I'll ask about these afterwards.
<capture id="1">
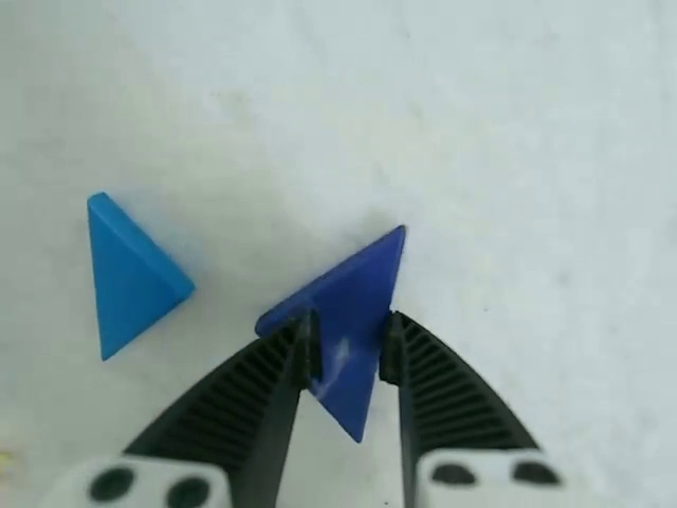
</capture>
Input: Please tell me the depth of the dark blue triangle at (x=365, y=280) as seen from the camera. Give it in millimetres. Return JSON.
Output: {"answer_mm": 122}
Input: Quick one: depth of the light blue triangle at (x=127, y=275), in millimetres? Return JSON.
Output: {"answer_mm": 126}
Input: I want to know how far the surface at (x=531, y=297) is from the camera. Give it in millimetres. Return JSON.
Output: {"answer_mm": 136}
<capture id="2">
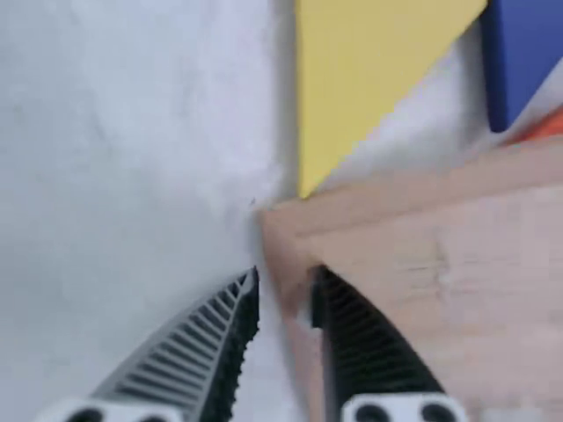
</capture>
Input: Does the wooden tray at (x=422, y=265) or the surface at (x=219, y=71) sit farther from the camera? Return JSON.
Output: {"answer": "wooden tray at (x=422, y=265)"}
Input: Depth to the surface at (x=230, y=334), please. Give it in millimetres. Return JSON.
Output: {"answer_mm": 100}
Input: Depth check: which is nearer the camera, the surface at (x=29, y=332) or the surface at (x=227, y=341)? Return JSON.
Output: {"answer": "surface at (x=227, y=341)"}
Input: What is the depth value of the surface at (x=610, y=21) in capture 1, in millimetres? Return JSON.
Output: {"answer_mm": 107}
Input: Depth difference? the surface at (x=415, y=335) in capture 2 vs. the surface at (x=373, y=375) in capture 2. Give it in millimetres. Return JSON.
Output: {"answer_mm": 59}
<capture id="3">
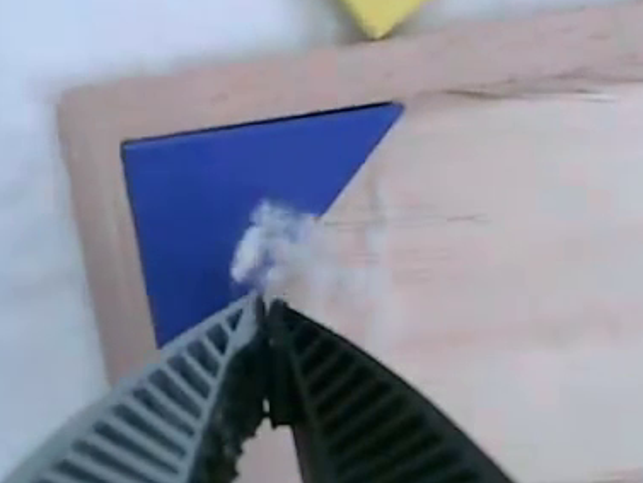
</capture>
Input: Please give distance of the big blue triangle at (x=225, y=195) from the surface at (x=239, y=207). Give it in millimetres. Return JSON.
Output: {"answer_mm": 3}
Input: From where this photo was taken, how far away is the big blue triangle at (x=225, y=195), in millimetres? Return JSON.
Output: {"answer_mm": 128}
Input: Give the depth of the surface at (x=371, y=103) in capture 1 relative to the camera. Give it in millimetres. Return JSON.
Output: {"answer_mm": 119}
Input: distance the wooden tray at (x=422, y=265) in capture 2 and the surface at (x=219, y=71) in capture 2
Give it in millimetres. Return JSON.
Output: {"answer_mm": 93}
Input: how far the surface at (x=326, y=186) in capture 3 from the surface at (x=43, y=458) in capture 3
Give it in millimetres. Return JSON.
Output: {"answer_mm": 59}
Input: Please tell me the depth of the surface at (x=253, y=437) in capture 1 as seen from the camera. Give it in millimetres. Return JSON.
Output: {"answer_mm": 87}
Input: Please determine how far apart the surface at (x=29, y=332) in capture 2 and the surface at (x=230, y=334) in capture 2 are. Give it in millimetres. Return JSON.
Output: {"answer_mm": 80}
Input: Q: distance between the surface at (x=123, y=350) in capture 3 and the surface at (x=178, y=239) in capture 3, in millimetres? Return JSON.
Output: {"answer_mm": 23}
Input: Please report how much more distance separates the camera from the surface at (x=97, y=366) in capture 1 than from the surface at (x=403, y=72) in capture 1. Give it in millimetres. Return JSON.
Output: {"answer_mm": 47}
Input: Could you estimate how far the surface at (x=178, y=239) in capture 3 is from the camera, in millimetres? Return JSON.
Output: {"answer_mm": 131}
